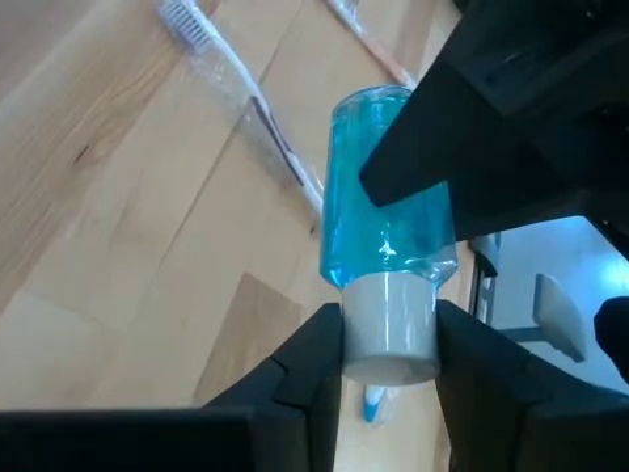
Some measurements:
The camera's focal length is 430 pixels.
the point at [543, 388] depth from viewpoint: 6.0 cm
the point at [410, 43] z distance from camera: 41.9 cm
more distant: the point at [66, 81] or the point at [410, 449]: the point at [410, 449]
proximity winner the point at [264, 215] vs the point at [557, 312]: the point at [264, 215]
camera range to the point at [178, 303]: 21.6 cm
